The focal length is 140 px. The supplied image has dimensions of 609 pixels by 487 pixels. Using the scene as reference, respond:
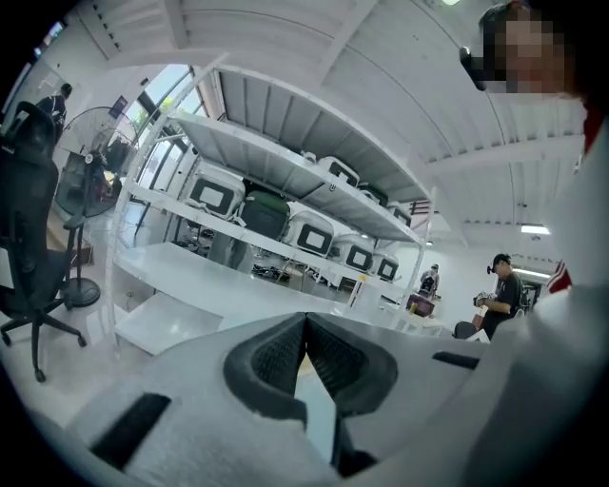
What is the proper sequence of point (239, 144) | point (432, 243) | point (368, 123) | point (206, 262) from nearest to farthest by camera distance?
point (239, 144) < point (206, 262) < point (368, 123) < point (432, 243)

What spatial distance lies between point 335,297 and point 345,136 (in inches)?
121.59

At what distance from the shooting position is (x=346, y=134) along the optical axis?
2.695 feet

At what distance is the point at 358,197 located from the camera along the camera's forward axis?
75.1 centimetres

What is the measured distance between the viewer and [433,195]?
40.37 inches

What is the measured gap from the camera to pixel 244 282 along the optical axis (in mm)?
1004

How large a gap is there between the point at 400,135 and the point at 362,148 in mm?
1356

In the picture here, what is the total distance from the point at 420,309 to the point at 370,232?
1139 mm

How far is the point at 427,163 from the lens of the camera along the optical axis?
1.679 m

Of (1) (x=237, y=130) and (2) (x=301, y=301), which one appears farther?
(2) (x=301, y=301)

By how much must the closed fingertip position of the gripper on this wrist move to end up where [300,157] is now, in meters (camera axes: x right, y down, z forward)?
(-0.024, -0.465, 0.531)

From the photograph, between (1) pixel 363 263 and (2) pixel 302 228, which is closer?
(2) pixel 302 228

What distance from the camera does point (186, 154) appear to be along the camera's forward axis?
375.8 cm

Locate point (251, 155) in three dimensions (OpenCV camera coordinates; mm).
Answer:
(-316, -527, 770)

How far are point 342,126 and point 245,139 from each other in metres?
0.631

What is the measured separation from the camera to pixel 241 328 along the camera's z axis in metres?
0.079

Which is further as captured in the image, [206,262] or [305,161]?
[206,262]

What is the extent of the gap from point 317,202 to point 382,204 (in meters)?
0.515

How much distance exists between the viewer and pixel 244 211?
0.774 meters

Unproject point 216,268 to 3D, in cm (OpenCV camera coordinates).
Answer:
(-68.0, 21.2, 101.3)

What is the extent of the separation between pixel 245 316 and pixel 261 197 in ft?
2.138

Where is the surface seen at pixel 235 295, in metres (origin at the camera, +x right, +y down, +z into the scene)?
(-0.402, 0.318, 0.773)

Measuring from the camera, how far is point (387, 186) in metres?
1.194

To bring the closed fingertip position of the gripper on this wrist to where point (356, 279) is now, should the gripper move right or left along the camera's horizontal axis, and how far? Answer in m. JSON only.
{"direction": "right", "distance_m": 0.303}

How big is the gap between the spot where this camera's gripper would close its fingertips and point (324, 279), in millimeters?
3963

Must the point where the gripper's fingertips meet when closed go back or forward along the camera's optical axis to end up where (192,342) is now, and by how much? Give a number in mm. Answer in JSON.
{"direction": "back", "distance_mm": 55}

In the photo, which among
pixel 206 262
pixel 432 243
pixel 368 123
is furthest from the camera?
pixel 432 243
